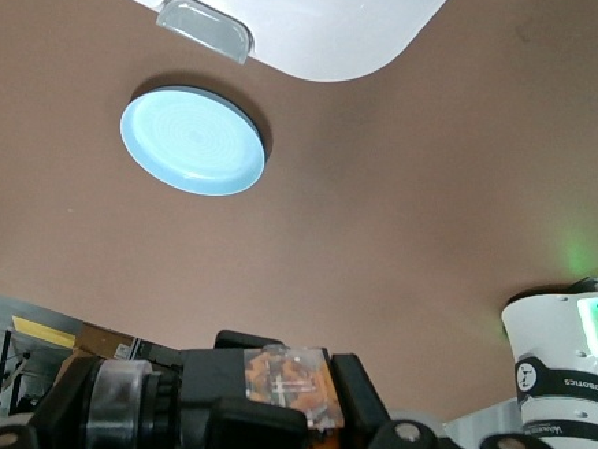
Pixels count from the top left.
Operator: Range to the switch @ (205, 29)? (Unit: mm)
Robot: 356
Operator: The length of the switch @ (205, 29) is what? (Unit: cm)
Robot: 6.5
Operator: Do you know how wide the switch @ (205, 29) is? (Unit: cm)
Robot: 2.4
